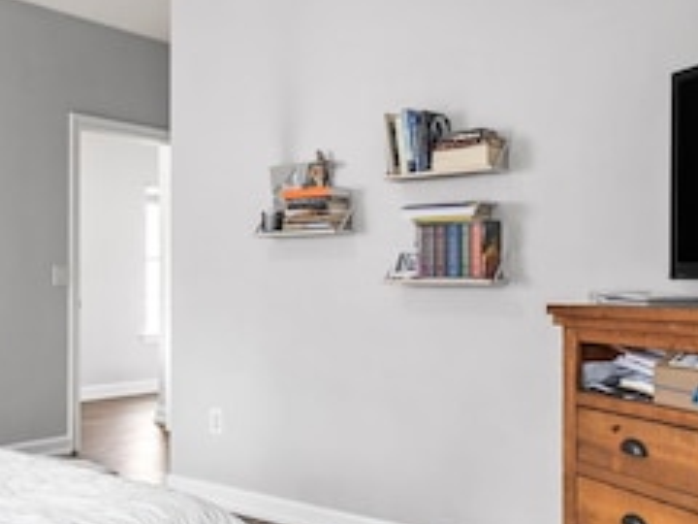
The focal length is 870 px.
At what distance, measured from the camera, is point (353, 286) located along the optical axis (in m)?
3.70

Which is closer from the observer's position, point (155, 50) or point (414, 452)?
point (414, 452)

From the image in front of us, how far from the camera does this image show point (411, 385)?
3528 mm

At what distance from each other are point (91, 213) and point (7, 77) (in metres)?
3.16

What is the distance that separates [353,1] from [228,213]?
1.07m

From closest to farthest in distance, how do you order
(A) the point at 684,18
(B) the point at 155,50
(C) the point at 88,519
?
(C) the point at 88,519, (A) the point at 684,18, (B) the point at 155,50

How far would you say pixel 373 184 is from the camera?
367 centimetres

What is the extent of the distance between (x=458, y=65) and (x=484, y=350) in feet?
3.50

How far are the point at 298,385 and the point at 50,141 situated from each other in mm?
2289

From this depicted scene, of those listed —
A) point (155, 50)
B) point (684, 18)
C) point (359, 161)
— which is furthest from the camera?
point (155, 50)

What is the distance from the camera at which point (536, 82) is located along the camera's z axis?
331cm

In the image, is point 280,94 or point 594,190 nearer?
point 594,190

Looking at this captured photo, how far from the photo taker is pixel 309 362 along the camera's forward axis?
3.82m

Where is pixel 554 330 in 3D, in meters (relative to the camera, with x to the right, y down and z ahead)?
(0.67, 0.24, 3.22)

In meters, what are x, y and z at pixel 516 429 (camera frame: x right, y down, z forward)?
(0.56, 0.60, 3.28)

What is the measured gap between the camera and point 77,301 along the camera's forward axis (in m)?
5.15

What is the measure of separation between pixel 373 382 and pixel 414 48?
133 cm

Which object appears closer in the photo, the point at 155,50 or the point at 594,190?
the point at 594,190

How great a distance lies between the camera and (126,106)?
551cm

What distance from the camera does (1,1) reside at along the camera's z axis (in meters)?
4.69

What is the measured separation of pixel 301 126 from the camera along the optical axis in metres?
3.87

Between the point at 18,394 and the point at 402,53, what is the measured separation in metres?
2.87

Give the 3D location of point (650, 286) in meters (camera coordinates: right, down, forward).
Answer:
(0.92, 0.09, 3.07)
